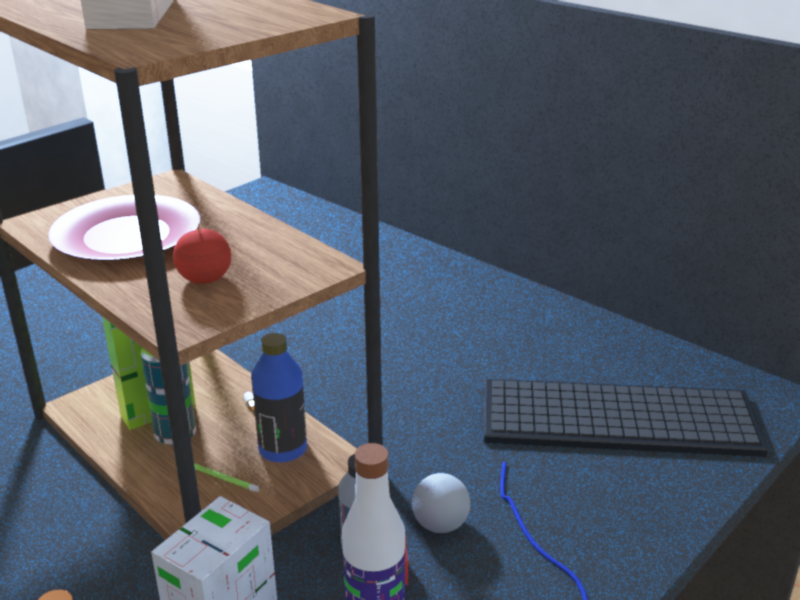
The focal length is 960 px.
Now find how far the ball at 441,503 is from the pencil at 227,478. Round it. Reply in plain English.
The estimated distance from the ball at 441,503 to the pencil at 227,478 is 0.27 meters.

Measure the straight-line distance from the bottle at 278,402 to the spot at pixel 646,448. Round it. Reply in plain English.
The bottle at 278,402 and the spot at pixel 646,448 are 0.47 meters apart.

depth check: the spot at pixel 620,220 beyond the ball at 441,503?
yes

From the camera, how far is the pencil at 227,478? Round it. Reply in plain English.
The pencil at 227,478 is at a depth of 1.15 meters.

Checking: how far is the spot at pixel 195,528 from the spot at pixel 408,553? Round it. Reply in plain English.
Measured in 3D, the distance from the spot at pixel 195,528 to the spot at pixel 408,553 is 0.28 meters.

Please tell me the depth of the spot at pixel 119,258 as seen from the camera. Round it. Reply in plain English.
The spot at pixel 119,258 appears at a camera distance of 1.07 meters.

